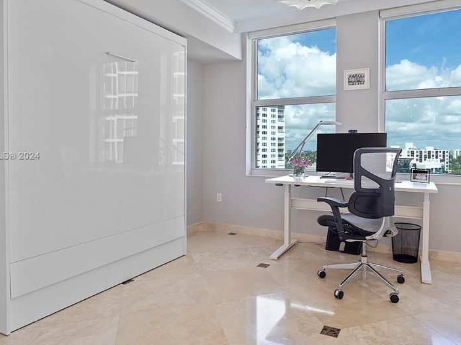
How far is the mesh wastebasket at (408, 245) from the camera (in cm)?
338.7
